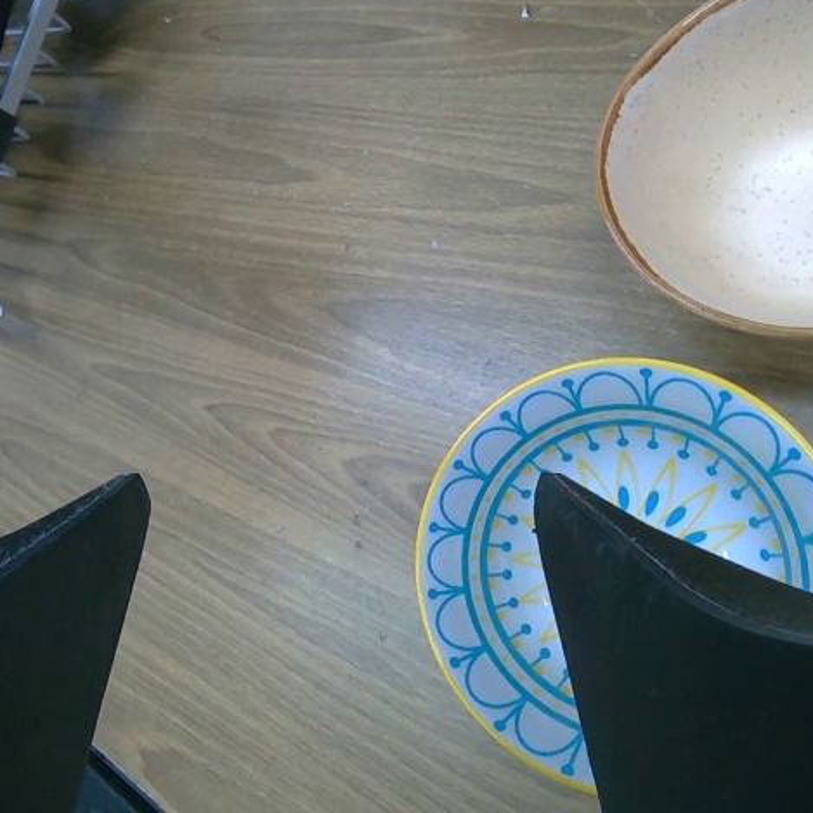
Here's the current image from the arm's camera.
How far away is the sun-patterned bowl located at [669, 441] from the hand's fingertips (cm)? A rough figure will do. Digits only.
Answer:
13
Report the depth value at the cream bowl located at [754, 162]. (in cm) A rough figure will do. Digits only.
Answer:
23
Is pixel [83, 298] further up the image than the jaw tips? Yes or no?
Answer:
yes
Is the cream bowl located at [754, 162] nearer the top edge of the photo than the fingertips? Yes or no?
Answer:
yes
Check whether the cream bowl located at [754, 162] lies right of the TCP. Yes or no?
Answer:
yes
